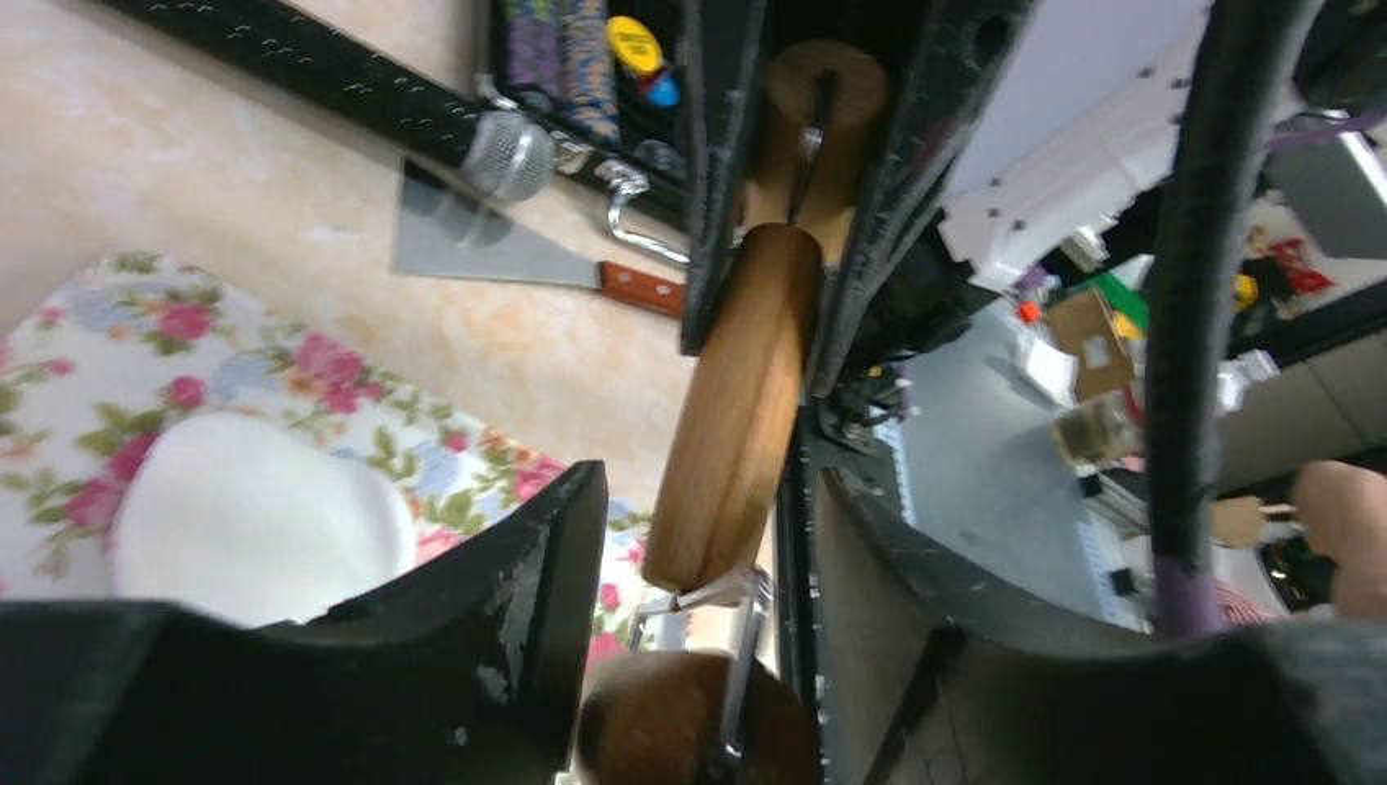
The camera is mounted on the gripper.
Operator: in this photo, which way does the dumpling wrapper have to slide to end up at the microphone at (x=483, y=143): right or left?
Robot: right
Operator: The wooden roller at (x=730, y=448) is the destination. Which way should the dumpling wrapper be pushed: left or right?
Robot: right
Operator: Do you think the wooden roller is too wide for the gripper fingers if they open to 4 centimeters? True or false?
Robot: false
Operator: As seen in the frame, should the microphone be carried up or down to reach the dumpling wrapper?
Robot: down
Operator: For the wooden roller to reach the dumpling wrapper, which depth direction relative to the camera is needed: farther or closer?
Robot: farther
